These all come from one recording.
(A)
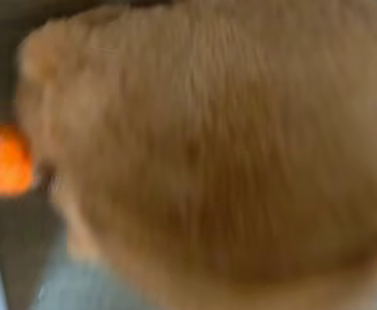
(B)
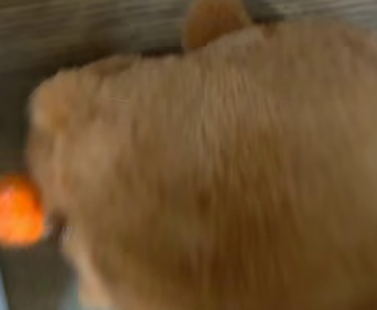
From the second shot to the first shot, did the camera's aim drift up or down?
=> down
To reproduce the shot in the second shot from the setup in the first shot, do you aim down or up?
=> up
